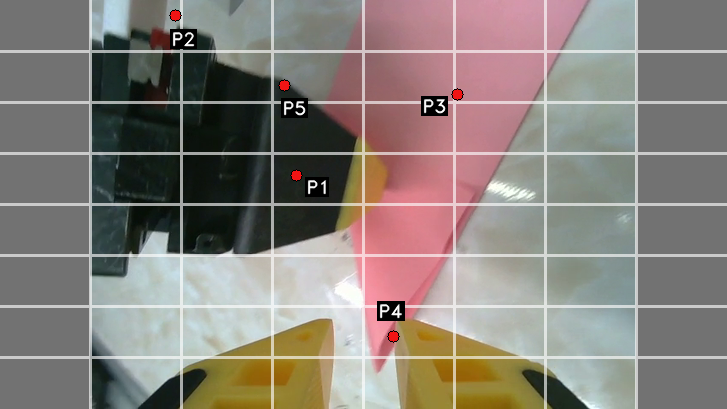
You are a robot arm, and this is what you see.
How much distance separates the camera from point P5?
9.7 cm
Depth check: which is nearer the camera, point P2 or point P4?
point P4
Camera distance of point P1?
10.5 cm
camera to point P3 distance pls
14.5 cm
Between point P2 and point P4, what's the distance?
26.5 cm
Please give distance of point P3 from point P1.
8.3 cm
